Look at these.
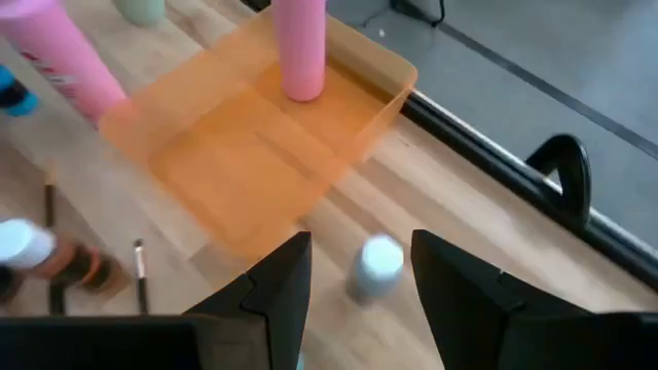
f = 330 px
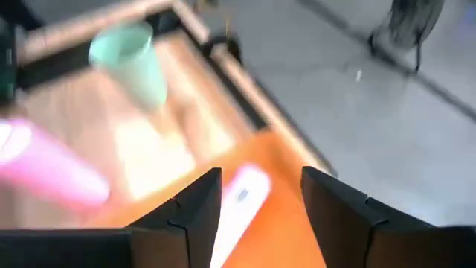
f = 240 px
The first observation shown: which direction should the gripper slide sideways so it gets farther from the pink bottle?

right

